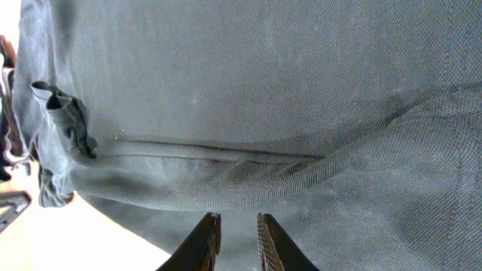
How far does the hand have to reach forward to get level with the black fabric at pixel (287, 109) (cm)? A rough figure will do.
Something like 6 centimetres.

by how far is the black fabric at pixel (287, 109) above or below the gripper axis in the wrist cam image
Answer in cm. A rough figure will do.
Just 3 centimetres up.

lateral delta fingertips to the black fabric at pixel (287, 109)
Answer in cm. A rough figure will do.
From here, 3 centimetres right.

